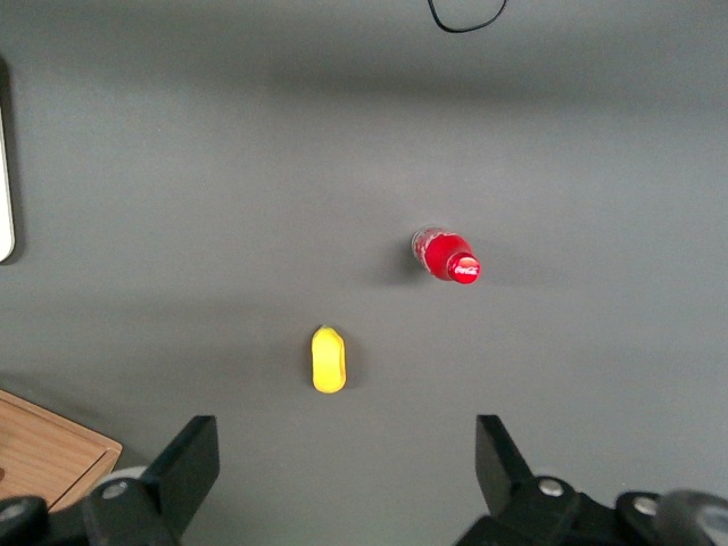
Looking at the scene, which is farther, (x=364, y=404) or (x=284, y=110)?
(x=364, y=404)

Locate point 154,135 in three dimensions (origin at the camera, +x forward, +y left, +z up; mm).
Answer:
(556, 266, 164)

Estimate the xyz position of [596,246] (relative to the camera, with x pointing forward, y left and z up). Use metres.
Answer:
(0.607, -0.302, 0.031)

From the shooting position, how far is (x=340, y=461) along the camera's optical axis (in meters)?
0.651

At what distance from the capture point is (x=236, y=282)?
59.2 centimetres

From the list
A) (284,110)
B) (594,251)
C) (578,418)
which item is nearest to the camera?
(284,110)

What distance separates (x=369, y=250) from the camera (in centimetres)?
59.3

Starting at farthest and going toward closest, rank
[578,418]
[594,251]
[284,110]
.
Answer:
[578,418]
[594,251]
[284,110]

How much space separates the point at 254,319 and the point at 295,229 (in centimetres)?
13.3

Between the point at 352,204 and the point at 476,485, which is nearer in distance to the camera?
the point at 352,204

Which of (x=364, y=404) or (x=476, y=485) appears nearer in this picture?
(x=364, y=404)

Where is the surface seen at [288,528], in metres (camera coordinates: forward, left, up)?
(0.669, 0.122, -0.382)

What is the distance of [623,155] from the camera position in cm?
59.0

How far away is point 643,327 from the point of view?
636mm

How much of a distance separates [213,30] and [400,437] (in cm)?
58.2

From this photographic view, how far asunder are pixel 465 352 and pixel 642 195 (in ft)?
1.024

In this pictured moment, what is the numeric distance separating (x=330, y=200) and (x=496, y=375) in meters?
0.336

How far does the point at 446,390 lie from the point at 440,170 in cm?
30.6

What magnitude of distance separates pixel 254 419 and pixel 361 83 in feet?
1.542

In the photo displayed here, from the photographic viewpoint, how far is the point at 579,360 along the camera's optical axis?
639mm

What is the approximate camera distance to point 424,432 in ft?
2.129

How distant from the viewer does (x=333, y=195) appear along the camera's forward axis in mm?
579

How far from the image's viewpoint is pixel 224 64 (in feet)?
1.783
